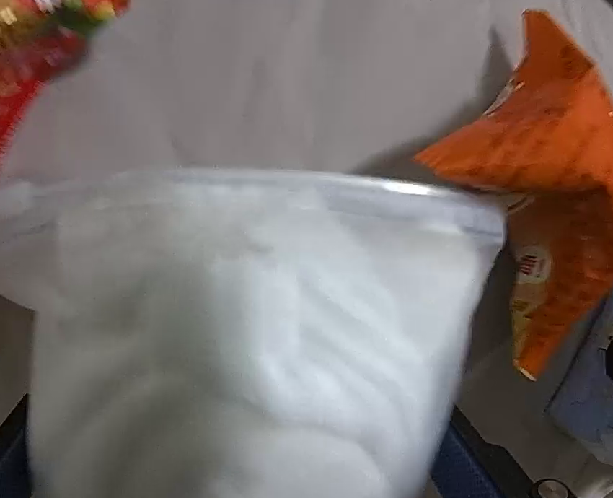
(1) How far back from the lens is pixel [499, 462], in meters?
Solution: 0.083 meters
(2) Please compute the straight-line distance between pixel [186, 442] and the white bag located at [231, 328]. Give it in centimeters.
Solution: 2.3 centimeters
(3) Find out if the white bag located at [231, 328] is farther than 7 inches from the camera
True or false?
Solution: false
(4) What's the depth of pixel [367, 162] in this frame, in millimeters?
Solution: 135 millimeters
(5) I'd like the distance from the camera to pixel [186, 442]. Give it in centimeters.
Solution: 7.5 centimeters
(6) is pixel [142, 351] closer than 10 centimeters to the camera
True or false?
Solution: true
